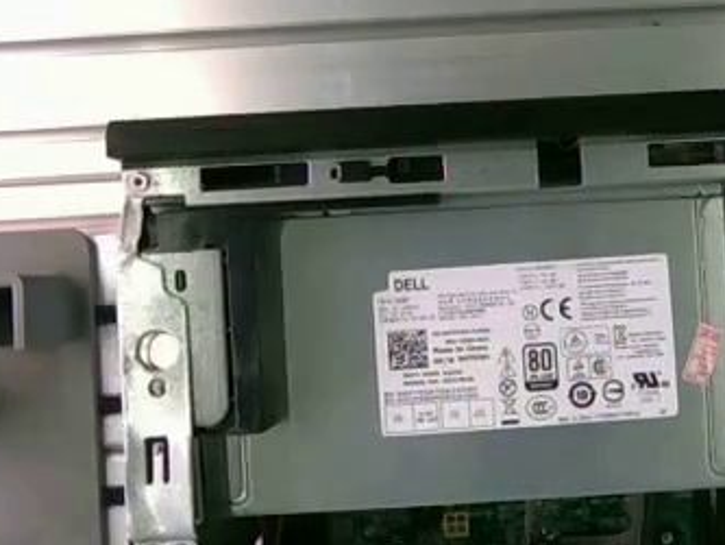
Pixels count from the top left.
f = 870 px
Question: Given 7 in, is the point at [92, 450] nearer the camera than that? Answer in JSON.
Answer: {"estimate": false}

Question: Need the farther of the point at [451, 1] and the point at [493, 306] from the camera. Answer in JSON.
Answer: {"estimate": "point at [451, 1]"}

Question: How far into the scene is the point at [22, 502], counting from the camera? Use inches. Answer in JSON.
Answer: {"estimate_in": 15.5}

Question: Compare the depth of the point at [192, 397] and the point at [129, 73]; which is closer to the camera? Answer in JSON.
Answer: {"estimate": "point at [192, 397]"}

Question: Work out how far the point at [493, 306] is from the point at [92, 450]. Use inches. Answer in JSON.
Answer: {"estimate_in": 9.3}

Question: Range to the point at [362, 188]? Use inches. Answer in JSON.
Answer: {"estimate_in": 8.5}

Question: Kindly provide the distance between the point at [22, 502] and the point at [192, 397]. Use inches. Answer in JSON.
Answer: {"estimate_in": 8.5}

